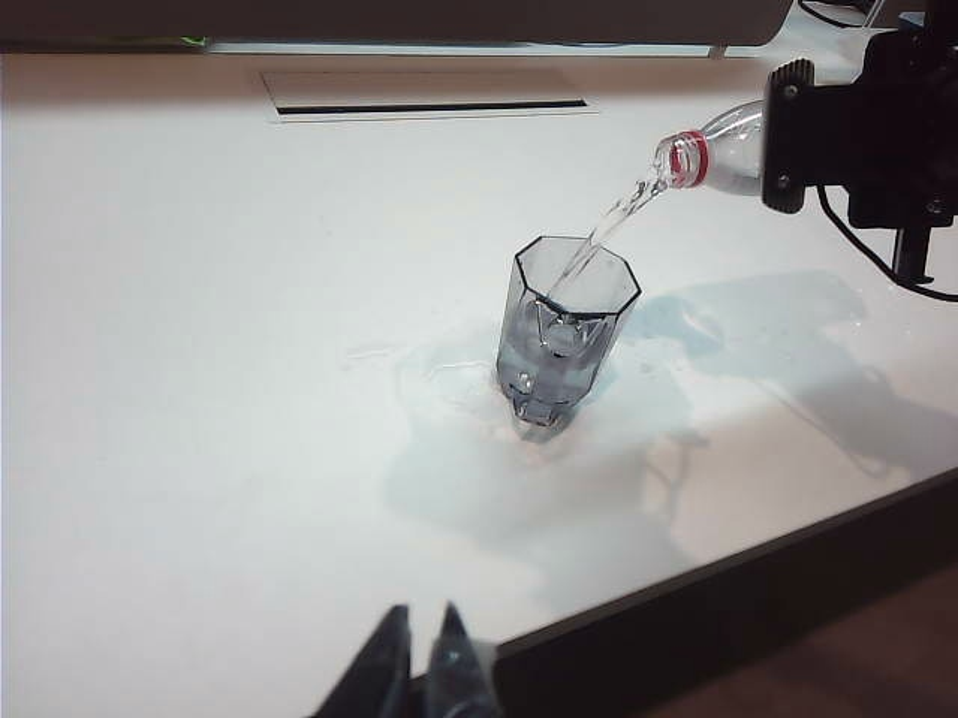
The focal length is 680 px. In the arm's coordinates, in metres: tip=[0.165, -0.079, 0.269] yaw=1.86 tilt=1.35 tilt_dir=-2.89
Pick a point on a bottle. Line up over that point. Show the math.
Bottle: at (716, 156)
Spot straight below the gripper: below the picture
Gap right in the picture ~ 0.159 m
Gap up in the picture ~ 0.360 m
Picture right, in the arm's axes = (cos(yaw), sin(yaw)) = (cos(1.86), sin(1.86)) = (-0.285, 0.958)
Picture up, in the arm's axes = (-sin(yaw), cos(yaw)) = (-0.958, -0.285)
Move = gap right * picture right + gap up * picture up = 0.159 * (-0.285, 0.958) + 0.360 * (-0.958, -0.285) = (-0.390, 0.050) m
New position = tip + move = (0.165, -0.079) + (-0.390, 0.050) = (-0.225, -0.029) m
Length of the move = sqrt((-0.390)**2 + 0.050**2) = 0.393 m
Lined up before the move (within 0.02 m)? 0.393 >= 0.02, so no
